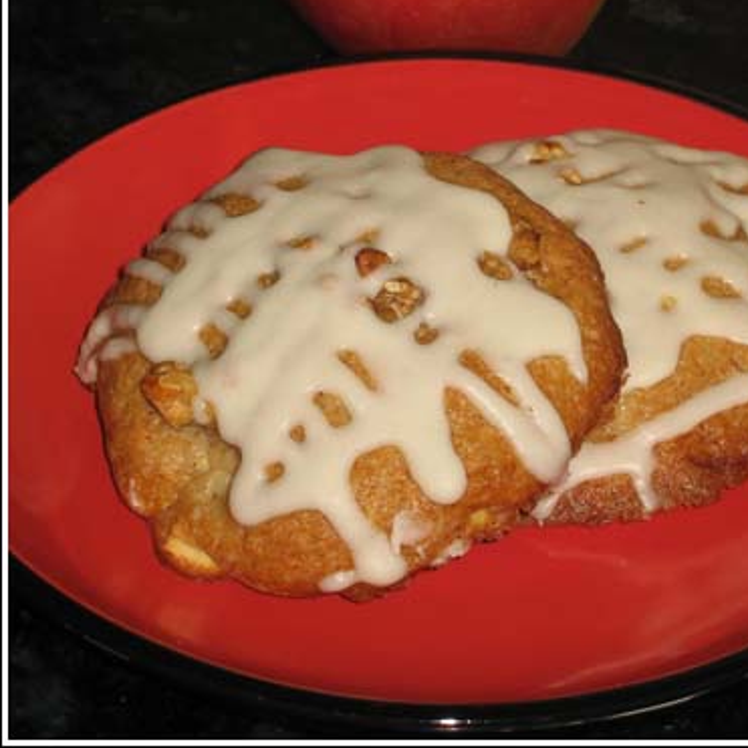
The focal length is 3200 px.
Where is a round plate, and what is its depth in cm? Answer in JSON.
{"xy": [525, 579], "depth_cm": 56.5}
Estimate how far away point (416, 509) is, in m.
0.543
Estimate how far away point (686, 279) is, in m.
0.585
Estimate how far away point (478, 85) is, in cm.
66.1
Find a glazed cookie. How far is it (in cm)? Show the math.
Pixel: (349, 369)
Opposite edges: (107, 442), (603, 293)
Size in pixels = √((603 − 107)² + (442 − 293)²) = 518 px
Actual size ≈ 9.0 cm
Depth = focal length × actual size ÷ size in pixels = 3200 × 9.0 ÷ 518 = 55.6 cm
